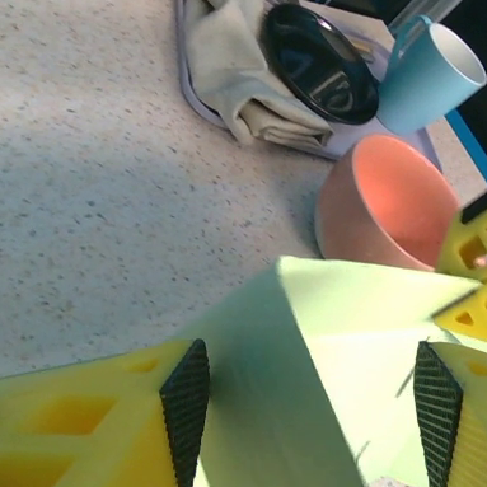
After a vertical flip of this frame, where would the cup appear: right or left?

right

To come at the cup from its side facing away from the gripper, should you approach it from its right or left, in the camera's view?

right

